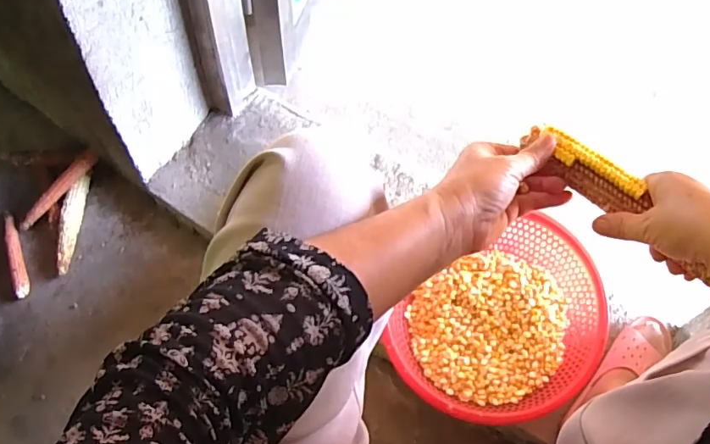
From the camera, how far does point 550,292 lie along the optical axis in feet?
2.35

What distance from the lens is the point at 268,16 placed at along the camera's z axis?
33.96 inches

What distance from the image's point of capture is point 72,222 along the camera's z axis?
3.111ft

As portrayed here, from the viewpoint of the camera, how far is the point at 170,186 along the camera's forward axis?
935mm

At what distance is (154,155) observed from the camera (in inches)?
36.61

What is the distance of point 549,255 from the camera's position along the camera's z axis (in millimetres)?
752

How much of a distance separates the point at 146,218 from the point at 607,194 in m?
0.84

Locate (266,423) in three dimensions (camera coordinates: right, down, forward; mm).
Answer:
(-57, 117, 295)

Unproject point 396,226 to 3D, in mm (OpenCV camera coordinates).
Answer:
(27, 3, 344)

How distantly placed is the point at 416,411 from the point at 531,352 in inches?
8.00

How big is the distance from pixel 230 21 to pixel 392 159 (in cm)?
37.7

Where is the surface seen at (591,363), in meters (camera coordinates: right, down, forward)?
(0.309, 0.184, 0.617)

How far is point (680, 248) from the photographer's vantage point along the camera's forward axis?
299mm

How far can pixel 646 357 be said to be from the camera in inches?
25.24

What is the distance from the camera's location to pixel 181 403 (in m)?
0.24
